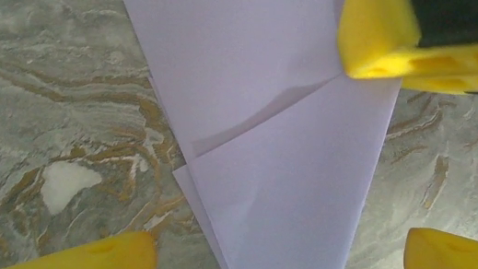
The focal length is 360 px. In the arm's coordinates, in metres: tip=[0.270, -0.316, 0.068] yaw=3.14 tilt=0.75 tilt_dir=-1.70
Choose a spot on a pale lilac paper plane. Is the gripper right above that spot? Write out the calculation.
Pale lilac paper plane: at (269, 124)
Spot straight below the gripper: (264, 242)
Offset right in the picture ≈ 0.001 m
Offset up in the picture ≈ 0.047 m
Picture right, in the arm's axes = (cos(yaw), sin(yaw)) = (cos(3.14), sin(3.14)) = (-1.000, 0.002)
Picture up, in the arm's axes = (-sin(yaw), cos(yaw)) = (-0.002, -1.000)
Move = offset right × picture right + offset up × picture up = 0.001 × (-1.000, 0.002) + 0.047 × (-0.002, -1.000) = (-0.001, -0.047) m
New position = tip + move = (0.270, -0.316) + (-0.001, -0.047) = (0.269, -0.363) m
Distance to move = √((-0.001)² + (-0.047)²) = 0.047 m
Lined up (within 0.02 m)? 0.047 ≥ 0.02, so no
